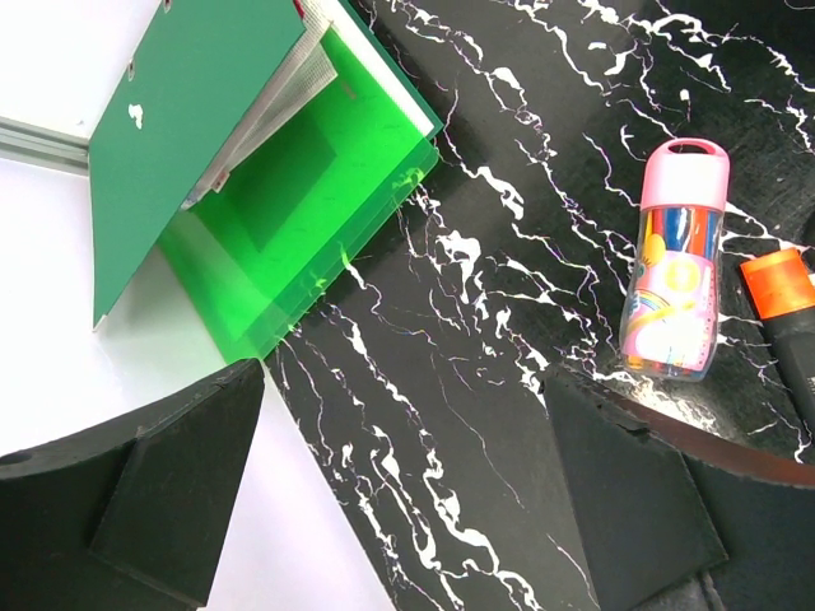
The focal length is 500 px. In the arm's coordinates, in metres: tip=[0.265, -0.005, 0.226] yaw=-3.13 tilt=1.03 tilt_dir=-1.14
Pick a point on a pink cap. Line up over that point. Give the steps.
Pink cap: pixel (680, 178)
Going straight down, the gripper lands at: (589, 350)
Gap right in the picture ≈ 0.059 m
Gap up in the picture ≈ 0.096 m
Picture right, in the arm's axes = (cos(yaw), sin(yaw)) = (cos(-3.13), sin(-3.13)) = (-1.000, -0.012)
Picture up, in the arm's axes = (-sin(yaw), cos(yaw)) = (0.012, -1.000)
Move = gap right * picture right + gap up * picture up = 0.059 * (-1.000, -0.012) + 0.096 * (0.012, -1.000) = (-0.058, -0.097) m
Target = tip + move = (0.265, -0.005) + (-0.058, -0.097) = (0.207, -0.102) m
Distance to move = sqrt((-0.058)^2 + (-0.097)^2) = 0.113 m
Lined up already (within 0.02 m)? 0.113 >= 0.02, so no
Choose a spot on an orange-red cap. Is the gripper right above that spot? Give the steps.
Orange-red cap: pixel (777, 276)
Going straight down, the gripper lands at: (589, 350)
Gap right in the picture ≈ 0.102 m
Gap up in the picture ≈ 0.043 m
Picture right, in the arm's axes = (cos(yaw), sin(yaw)) = (cos(-3.13), sin(-3.13)) = (-1.000, -0.012)
Picture up, in the arm's axes = (-sin(yaw), cos(yaw)) = (0.012, -1.000)
Move = gap right * picture right + gap up * picture up = 0.102 * (-1.000, -0.012) + 0.043 * (0.012, -1.000) = (-0.101, -0.044) m
Target = tip + move = (0.265, -0.005) + (-0.101, -0.044) = (0.164, -0.049) m
Distance to move = sqrt((-0.101)^2 + (-0.044)^2) = 0.110 m
Lined up (within 0.02 m)? 0.110 >= 0.02, so no
